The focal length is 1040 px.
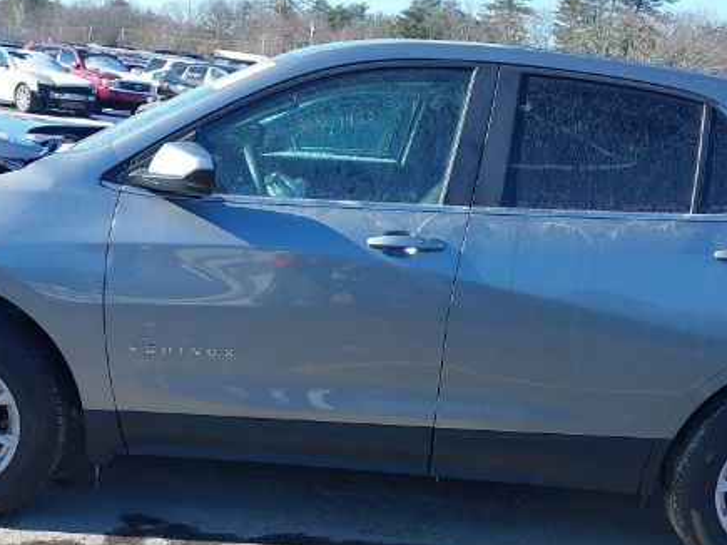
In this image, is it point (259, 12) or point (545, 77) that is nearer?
point (545, 77)

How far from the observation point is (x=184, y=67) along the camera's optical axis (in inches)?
1263

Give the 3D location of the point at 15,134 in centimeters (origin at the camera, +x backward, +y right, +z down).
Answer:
(-450, -148, -58)

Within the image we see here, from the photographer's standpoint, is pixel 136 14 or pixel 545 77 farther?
pixel 136 14

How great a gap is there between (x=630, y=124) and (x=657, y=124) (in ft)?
0.32

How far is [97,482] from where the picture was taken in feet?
13.9

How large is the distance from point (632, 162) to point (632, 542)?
154 cm

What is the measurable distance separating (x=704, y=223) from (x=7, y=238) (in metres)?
2.45

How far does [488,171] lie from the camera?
12.3 feet

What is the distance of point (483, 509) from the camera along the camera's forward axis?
4327 millimetres

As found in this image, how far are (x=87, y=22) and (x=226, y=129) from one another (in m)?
71.7

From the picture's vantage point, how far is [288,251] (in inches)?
142

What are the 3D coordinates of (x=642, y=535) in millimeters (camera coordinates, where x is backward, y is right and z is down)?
(-4233, 1162, 1093)

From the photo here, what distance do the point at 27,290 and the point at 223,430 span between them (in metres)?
0.84

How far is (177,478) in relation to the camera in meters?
4.35

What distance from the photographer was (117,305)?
143 inches

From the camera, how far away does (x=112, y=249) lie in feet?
11.9

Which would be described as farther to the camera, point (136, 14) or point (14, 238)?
point (136, 14)

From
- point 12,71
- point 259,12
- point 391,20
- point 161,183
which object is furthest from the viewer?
point 259,12

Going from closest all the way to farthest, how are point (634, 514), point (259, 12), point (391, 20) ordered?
point (634, 514), point (391, 20), point (259, 12)

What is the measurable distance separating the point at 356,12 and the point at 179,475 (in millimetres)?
53032

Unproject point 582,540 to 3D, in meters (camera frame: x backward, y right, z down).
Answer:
(-4.12, 0.89, 1.08)

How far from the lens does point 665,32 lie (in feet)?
106
